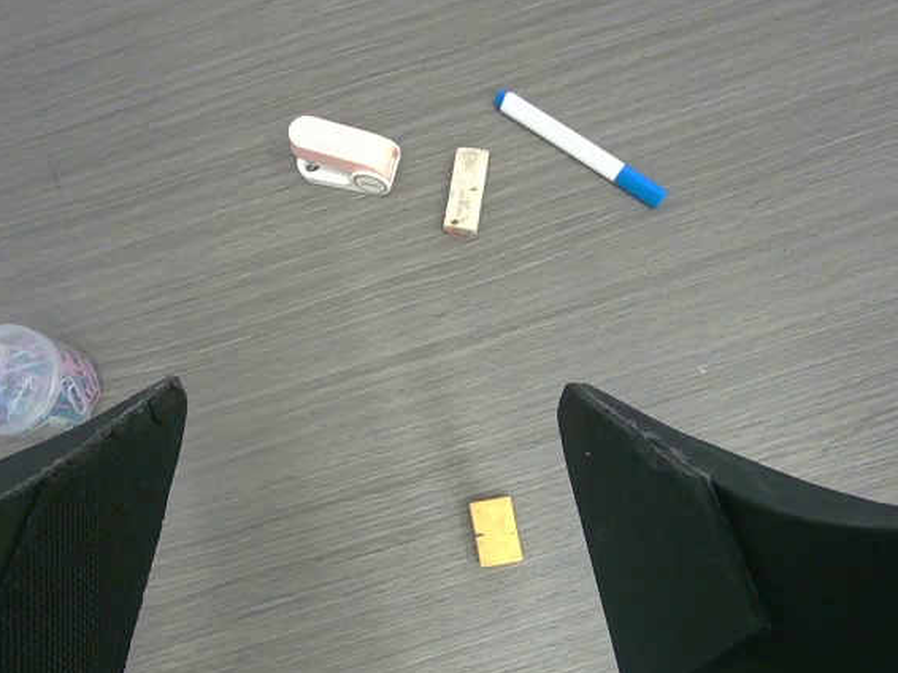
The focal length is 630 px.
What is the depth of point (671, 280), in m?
0.358
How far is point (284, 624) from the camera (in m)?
0.328
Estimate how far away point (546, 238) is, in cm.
37.3
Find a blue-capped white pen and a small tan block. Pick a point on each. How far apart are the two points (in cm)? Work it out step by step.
Blue-capped white pen: pixel (511, 105), depth ≈ 39.2 cm
Small tan block: pixel (497, 542), depth ≈ 31.7 cm
Gap across the image ≈ 24.9 cm
Depth gap = 39.2 - 31.7 = 7.5 cm
Distance = √(gap across the image² + depth gap²) = √(24.9² + 7.5²) = 26.0 cm
